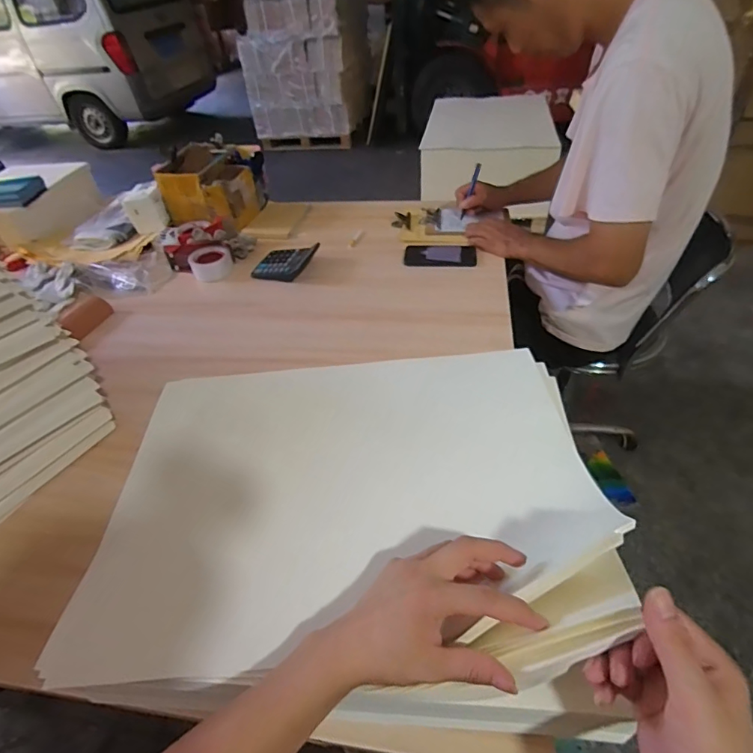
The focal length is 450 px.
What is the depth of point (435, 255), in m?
1.046
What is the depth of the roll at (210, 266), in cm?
107.8
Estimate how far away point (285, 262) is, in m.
1.040
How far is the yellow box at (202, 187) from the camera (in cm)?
124.9
